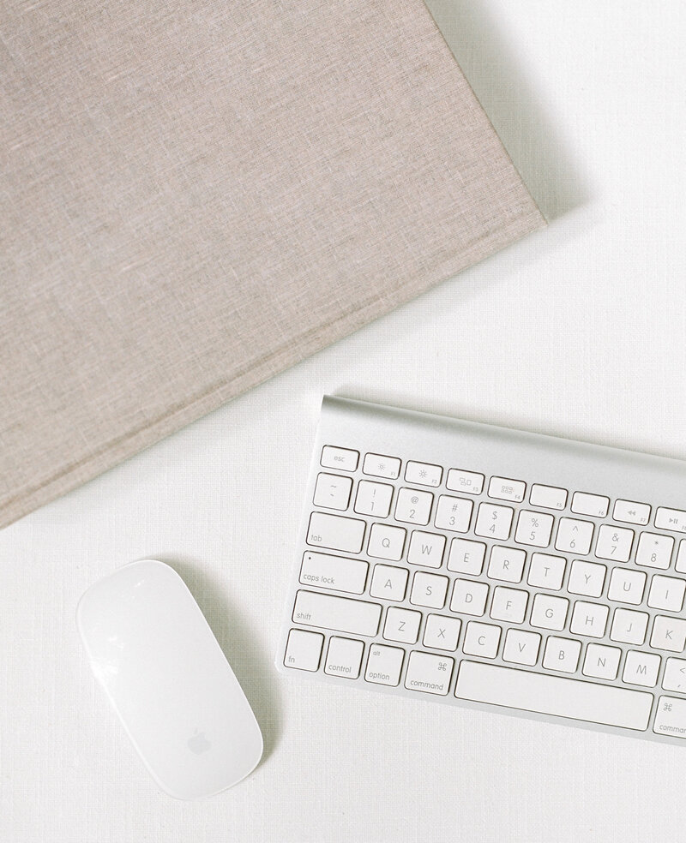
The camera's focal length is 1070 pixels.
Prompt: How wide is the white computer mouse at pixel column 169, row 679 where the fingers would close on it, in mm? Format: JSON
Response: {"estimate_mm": 56}

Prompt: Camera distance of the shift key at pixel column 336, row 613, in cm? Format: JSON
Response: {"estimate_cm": 49.6}

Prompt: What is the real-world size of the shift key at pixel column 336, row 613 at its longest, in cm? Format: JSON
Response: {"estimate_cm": 3.9}

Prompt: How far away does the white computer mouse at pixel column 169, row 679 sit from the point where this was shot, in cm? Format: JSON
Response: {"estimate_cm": 49.2}

